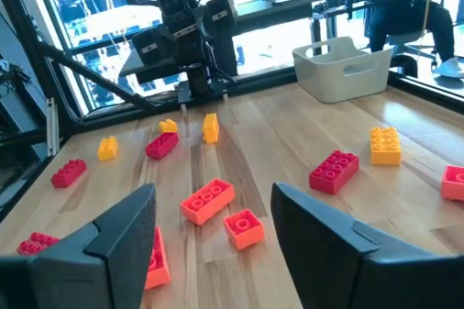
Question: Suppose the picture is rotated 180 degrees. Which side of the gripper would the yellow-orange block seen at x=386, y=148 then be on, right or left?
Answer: Left.

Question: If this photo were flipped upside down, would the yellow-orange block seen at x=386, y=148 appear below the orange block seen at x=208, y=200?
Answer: Yes.

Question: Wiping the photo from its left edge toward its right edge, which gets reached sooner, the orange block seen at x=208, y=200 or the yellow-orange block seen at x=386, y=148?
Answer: The orange block.

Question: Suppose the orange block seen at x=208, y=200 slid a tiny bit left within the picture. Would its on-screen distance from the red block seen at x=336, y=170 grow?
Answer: Yes.

